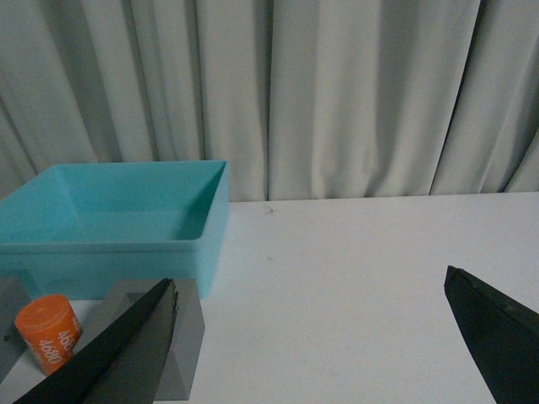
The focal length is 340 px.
Does pointing the jaws straight at the square-recess cube require an upward or a downward shift in the gripper camera image? Use a full sentence. -> Judging by the wrist camera, the tool tip reaches alignment with the square-recess cube by moving down.
What is the forward (approach-axis) distance from the jaw tips to the cylinder? Use a full sentence. -> Ignoring sideways offset, the cylinder is ahead of the fingertips along the tool axis by 14.0 centimetres.
What lateral correction lines the TCP up with the square-recess cube? Use a full sentence. -> To be in line with the square-recess cube, the fingertips should slide 9.1 centimetres left.
The cylinder, relative to the gripper: left side or right side? Use a full sentence. -> To line up with the cylinder, the gripper must shift left.
Does the TCP fall short of the square-recess cube after 6.3 centimetres along its heading? (yes/no) -> yes
